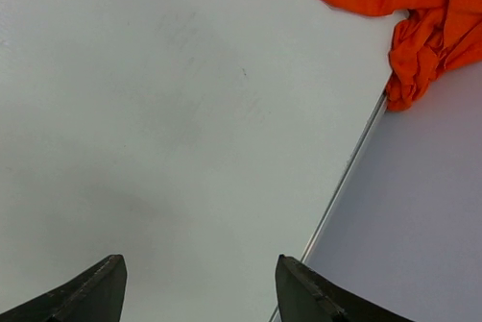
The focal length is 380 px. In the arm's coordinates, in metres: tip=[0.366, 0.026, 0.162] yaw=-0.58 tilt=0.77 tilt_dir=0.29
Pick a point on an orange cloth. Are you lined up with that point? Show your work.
Orange cloth: at (456, 25)
Going straight down, the gripper lands at: (86, 185)
Error right in the image ≈ 0.393 m
Error up in the image ≈ 0.132 m
Image right, in the arm's axes = (cos(yaw), sin(yaw)) = (cos(-0.58), sin(-0.58)) = (0.836, -0.548)
Image up, in the arm's axes = (-sin(yaw), cos(yaw)) = (0.548, 0.836)
Move = error right × image right + error up × image up = 0.393 × (0.836, -0.548) + 0.132 × (0.548, 0.836) = (0.401, -0.105) m
New position = tip + move = (0.366, 0.026) + (0.401, -0.105) = (0.767, -0.079) m
Length of the move = √(0.401² + (-0.105)²) = 0.415 m
Lined up (within 0.02 m)? 0.415 ≥ 0.02, so no
